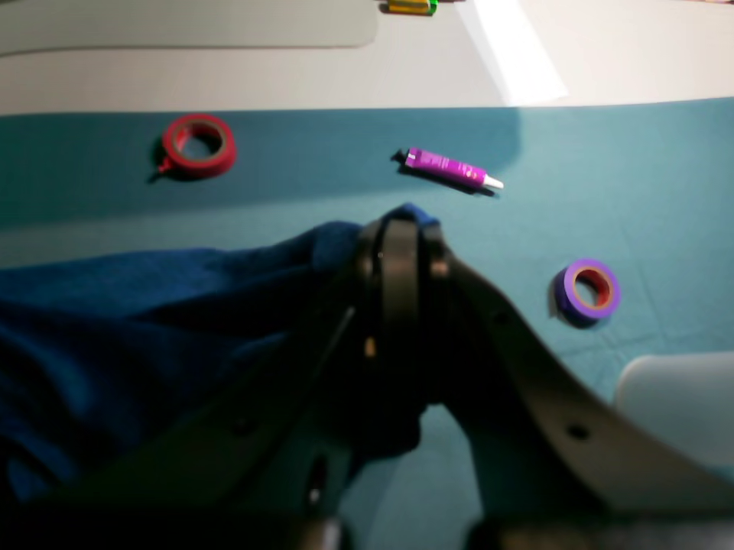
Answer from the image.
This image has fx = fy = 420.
Query: Give me the range from the camera to point (634,187). Measure in centimetres. Just the number.
Result: 39.4
Query: I want to know how far point (227,170) is from the camera. Measure in centimetres. Just the number.
Result: 33.4
Query: What depth would a depth sensor at the camera report for point (490,114) in centimetres? Just the number.
Result: 39.4
Query: How far away does point (35,248) sit from the point where this was shot in centimetres? Just the number.
Result: 29.4
Query: whats closer to the camera point (713,236) or point (202,466)
Result: point (202,466)
Query: If I'm looking through this camera, how far away is point (697,359) in centimetres? Just the number.
Result: 26.2
Query: Measure the straight-line distance from point (713,236) to point (634,187). Measure in centimetres. Just the number.
Result: 9.7
Query: I need the actual distance from point (227,170) to point (490,114), not the on-screen one. Measure in centimetres. Just the number.
Result: 24.5
